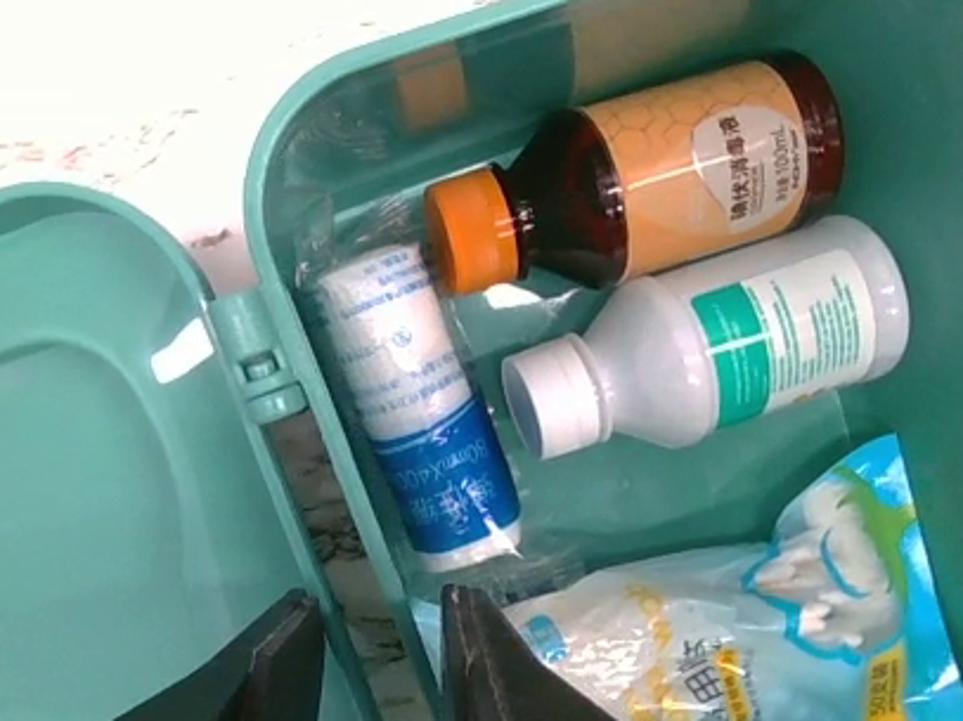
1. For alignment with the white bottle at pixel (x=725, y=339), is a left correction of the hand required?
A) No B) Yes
A
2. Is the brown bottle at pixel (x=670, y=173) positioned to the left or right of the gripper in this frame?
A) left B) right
B
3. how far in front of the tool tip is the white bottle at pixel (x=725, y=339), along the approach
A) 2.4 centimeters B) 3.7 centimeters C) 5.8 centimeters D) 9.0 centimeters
D
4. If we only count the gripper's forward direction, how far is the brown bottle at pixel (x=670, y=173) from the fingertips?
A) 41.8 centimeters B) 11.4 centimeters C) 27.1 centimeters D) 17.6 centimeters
B
